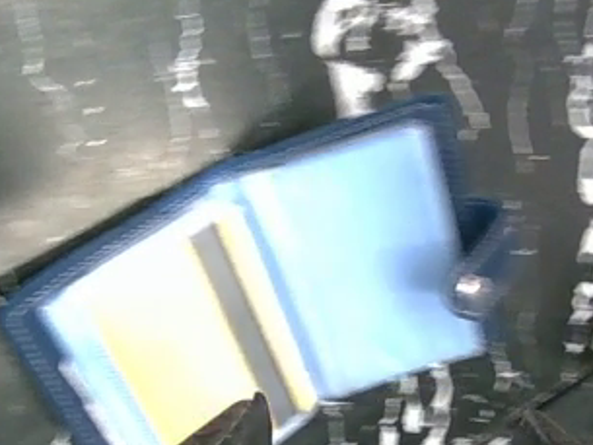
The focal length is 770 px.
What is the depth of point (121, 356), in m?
0.23
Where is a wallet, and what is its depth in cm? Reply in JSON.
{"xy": [325, 265], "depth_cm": 25.9}
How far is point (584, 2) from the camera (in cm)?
33.7
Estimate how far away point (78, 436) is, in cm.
23.5
